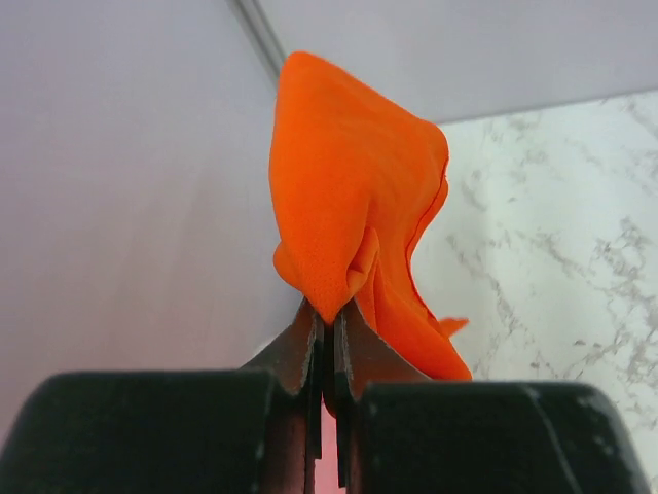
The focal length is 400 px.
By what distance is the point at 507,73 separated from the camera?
0.619 m

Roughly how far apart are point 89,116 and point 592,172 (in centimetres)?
64.5

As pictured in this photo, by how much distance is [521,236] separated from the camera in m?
0.592

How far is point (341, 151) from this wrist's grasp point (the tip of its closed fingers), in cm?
5.3

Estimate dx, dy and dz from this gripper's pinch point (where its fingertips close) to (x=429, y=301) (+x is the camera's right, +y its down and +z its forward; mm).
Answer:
(141, 59, 445)

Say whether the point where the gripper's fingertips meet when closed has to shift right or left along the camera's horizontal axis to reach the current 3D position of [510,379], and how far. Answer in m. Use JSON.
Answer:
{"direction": "right", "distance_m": 0.228}

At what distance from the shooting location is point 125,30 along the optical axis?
1.159 ft

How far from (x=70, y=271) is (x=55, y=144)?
3.60 inches

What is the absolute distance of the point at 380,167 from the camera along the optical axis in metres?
0.147

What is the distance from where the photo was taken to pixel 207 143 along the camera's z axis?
459 millimetres

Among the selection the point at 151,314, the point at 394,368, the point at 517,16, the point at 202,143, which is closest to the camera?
the point at 394,368

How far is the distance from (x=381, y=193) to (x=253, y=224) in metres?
0.422

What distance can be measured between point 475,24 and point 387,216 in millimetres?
532

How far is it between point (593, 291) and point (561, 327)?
6.6 cm

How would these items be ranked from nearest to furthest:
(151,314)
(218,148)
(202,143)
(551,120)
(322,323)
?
1. (322,323)
2. (151,314)
3. (202,143)
4. (218,148)
5. (551,120)

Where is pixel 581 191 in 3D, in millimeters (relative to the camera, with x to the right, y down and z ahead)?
(365, -84, 592)

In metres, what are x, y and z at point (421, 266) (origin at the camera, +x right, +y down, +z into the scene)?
(0.133, 0.027, 0.622)

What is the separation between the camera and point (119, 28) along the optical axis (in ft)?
1.135

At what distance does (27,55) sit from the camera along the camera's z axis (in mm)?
270

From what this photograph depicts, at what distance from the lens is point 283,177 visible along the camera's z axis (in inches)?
4.82

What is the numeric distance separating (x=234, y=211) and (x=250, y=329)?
15.4 centimetres

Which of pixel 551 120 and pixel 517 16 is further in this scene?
pixel 551 120

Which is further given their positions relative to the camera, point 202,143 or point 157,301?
point 202,143

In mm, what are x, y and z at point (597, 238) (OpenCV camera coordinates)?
(367, -14, 556)

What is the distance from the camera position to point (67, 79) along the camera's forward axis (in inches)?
11.72

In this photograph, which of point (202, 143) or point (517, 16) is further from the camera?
point (517, 16)

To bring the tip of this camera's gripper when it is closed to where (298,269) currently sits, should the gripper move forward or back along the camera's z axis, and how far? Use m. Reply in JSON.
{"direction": "back", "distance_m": 0.035}
